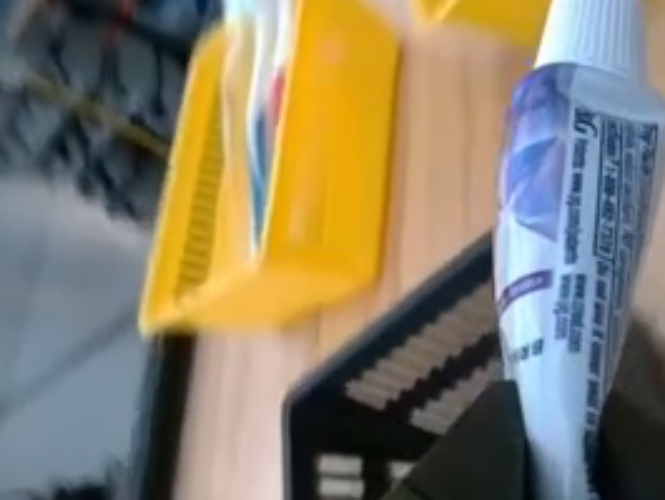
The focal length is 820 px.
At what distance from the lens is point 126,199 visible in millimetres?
3464

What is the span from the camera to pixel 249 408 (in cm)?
38.6

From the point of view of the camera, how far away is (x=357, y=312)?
33.3 cm

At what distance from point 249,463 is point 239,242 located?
105 mm

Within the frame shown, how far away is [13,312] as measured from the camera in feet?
11.35

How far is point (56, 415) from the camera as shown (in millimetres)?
3329

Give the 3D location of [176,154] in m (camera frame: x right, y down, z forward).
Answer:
(-0.071, -0.045, 0.407)

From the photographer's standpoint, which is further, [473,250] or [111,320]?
[111,320]

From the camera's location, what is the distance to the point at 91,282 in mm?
3520

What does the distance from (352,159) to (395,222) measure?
0.099 feet

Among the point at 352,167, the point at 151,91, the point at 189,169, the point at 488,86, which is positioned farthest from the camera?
the point at 151,91

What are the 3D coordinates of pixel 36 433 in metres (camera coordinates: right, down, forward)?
(-1.107, 0.704, 3.310)

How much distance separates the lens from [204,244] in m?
0.40

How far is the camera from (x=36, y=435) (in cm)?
330.6

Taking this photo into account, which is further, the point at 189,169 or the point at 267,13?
the point at 189,169

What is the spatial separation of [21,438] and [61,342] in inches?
15.24

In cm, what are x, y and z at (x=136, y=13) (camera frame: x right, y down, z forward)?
(-67.0, -82.9, 306.5)

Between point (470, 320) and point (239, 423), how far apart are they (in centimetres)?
20.6

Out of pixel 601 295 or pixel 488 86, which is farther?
pixel 488 86

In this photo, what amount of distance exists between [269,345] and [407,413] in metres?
0.16

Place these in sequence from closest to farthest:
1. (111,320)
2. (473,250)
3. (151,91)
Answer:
(473,250) < (151,91) < (111,320)

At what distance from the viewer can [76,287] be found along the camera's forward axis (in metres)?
3.50

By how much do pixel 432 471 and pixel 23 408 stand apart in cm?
352.8
